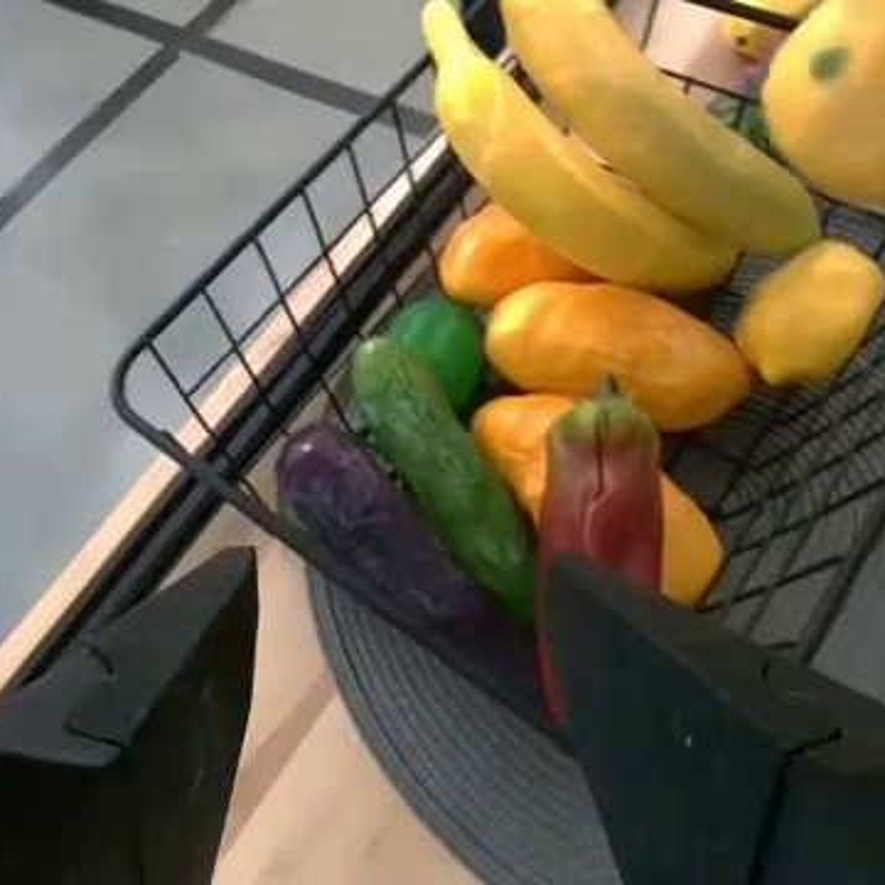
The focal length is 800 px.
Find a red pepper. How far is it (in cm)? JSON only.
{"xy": [601, 515], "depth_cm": 27.0}
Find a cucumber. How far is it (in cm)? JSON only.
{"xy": [441, 463], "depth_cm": 30.8}
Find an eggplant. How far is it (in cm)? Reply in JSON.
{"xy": [374, 534], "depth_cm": 28.5}
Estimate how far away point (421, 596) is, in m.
0.282
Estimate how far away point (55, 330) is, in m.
1.565
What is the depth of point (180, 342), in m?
1.495
